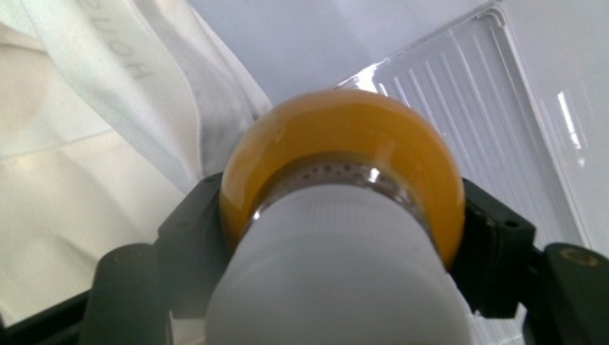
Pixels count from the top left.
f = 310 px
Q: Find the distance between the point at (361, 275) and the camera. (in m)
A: 0.050 m
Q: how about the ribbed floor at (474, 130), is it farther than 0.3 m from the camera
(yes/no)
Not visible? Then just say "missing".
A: No
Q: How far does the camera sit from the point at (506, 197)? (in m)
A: 0.206 m
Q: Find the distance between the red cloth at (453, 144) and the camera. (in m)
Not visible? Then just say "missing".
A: missing
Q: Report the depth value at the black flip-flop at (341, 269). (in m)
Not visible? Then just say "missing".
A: missing
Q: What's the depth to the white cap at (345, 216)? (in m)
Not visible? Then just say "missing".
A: 0.057 m
